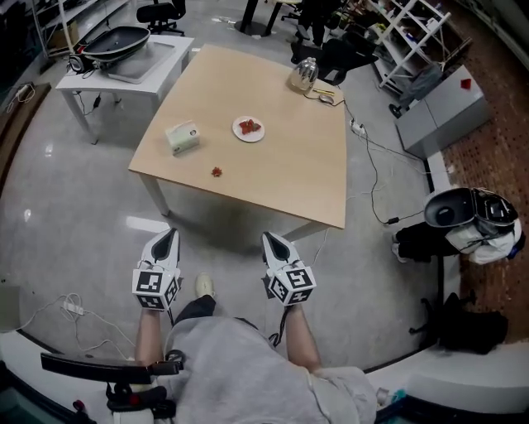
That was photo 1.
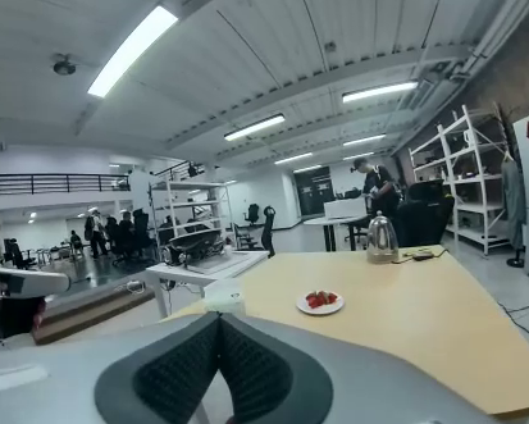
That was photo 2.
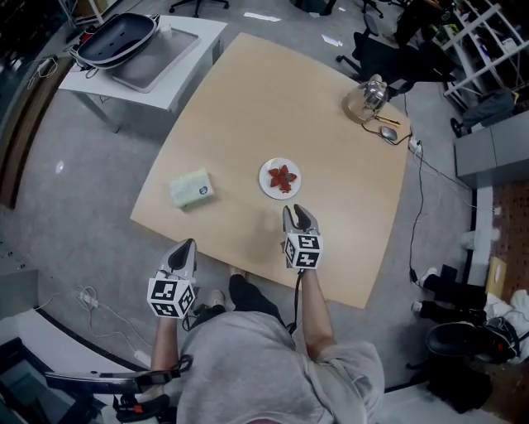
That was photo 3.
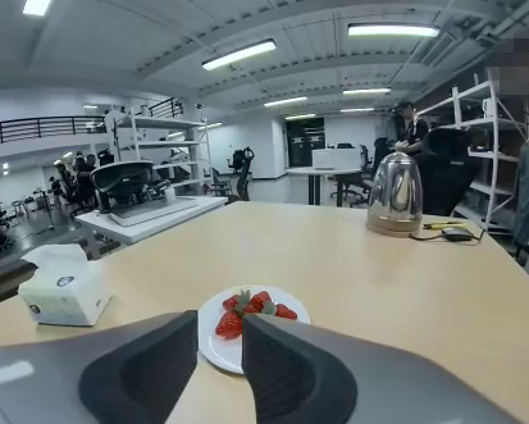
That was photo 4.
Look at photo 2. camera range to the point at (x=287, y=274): 93 cm
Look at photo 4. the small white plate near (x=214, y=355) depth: 18 cm
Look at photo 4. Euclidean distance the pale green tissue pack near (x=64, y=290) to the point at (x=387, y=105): 652 cm
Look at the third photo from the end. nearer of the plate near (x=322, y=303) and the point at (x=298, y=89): the plate near (x=322, y=303)
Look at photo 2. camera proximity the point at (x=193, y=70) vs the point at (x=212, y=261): the point at (x=212, y=261)
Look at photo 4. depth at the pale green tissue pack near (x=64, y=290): 17 cm
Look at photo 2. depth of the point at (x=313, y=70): 246 cm
